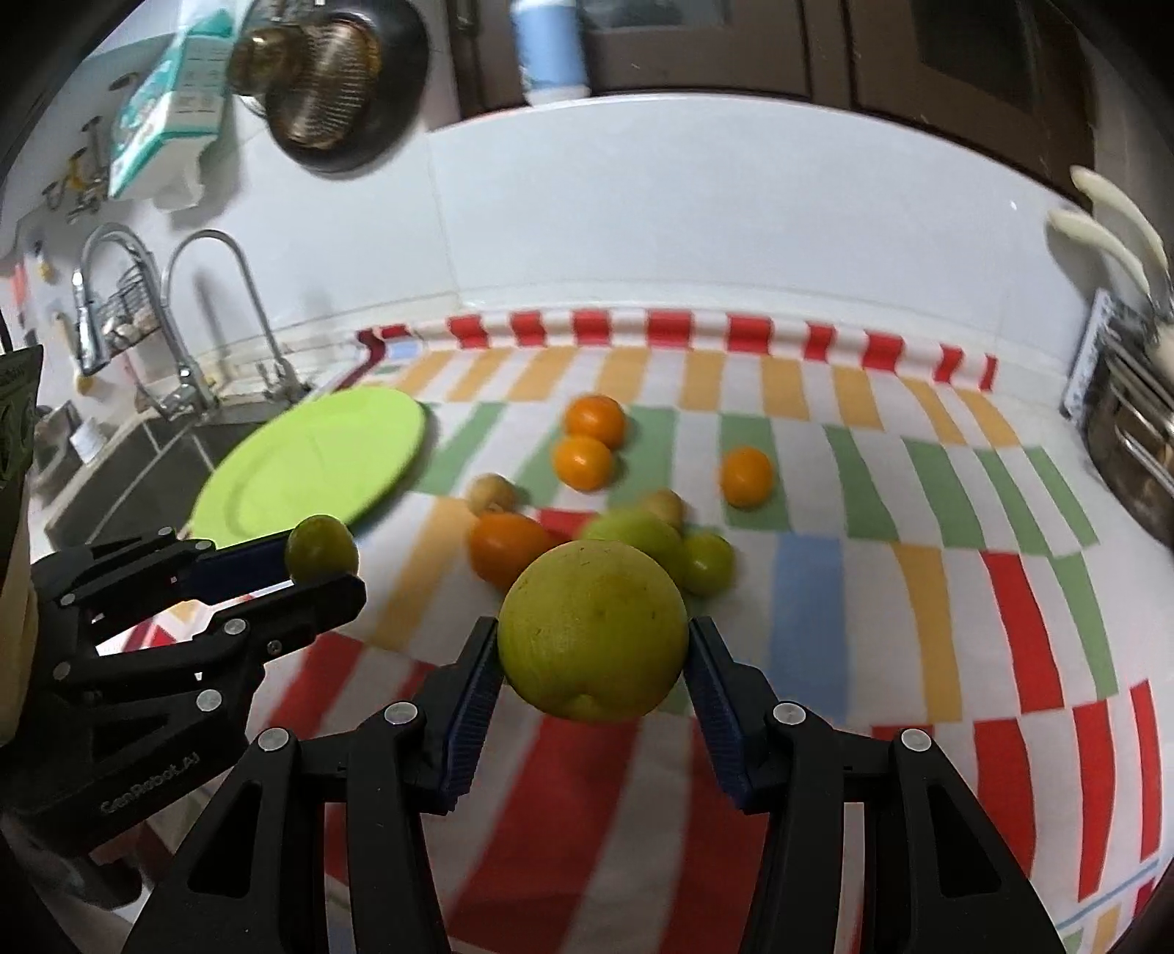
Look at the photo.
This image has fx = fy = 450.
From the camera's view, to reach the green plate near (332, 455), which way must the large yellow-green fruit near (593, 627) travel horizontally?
Left
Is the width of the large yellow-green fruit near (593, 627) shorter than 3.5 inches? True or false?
True
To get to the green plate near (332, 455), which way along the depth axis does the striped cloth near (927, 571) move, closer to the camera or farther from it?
Farther
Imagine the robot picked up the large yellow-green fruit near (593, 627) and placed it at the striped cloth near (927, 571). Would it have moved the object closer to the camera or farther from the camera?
Farther
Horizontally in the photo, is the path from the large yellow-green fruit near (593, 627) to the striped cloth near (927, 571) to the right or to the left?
Right
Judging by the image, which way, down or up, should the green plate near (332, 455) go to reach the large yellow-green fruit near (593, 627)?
Down
